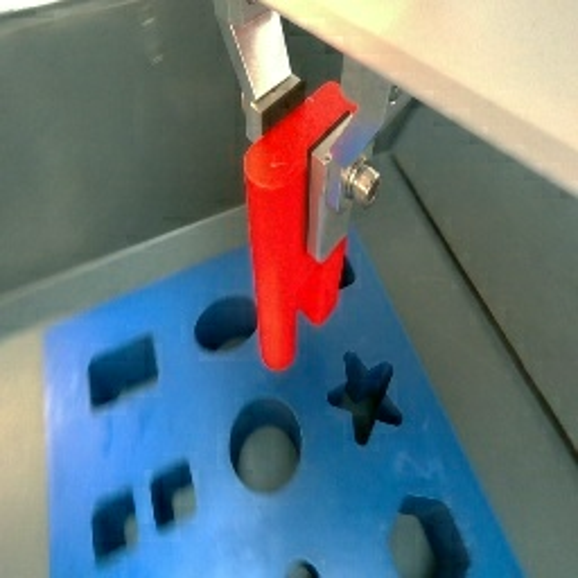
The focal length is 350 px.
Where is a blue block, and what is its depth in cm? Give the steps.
Location: (141, 414)
Edges: (46, 406), (439, 406)
Size in the image = 439 − 46 = 393 px
Actual size ≈ 24.2 cm
Distance = focal length × actual size / size in the image = 350 × 24.2 / 393 = 21.6 cm
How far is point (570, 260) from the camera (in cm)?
25.6
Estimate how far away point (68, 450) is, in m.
0.204
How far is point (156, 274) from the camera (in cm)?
31.4
